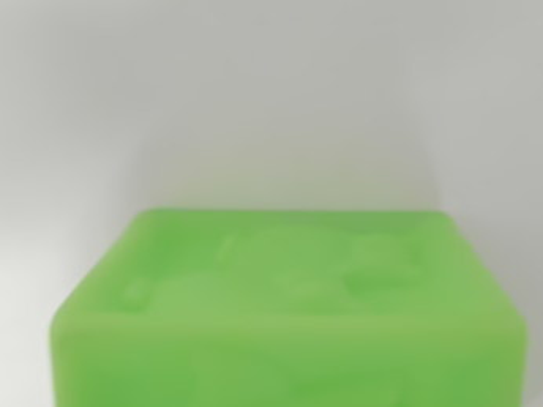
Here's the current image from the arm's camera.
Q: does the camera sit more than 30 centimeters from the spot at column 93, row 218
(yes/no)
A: No
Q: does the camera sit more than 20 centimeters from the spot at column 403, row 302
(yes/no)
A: No
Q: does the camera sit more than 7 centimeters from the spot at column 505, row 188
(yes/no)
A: Yes
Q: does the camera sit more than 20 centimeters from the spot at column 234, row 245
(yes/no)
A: No
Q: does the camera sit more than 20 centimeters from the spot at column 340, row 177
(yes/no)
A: No
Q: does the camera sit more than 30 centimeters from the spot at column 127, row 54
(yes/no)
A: No
